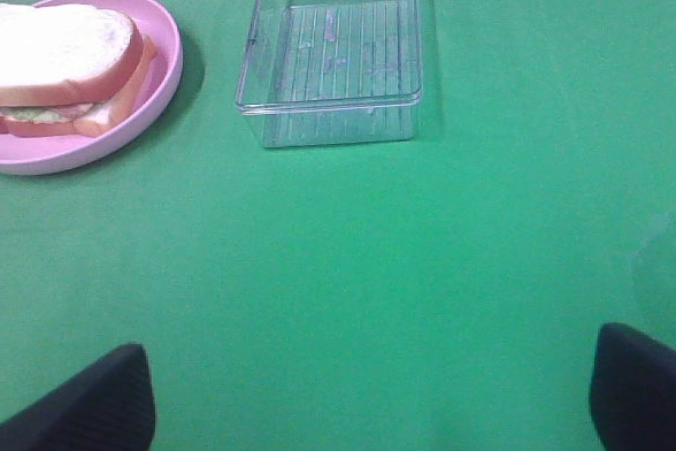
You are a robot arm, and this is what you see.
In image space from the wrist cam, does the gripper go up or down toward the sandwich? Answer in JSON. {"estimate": "up"}
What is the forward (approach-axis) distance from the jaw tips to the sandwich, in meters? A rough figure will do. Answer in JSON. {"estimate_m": 0.37}
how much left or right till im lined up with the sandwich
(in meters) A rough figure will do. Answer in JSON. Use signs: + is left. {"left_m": 0.22}
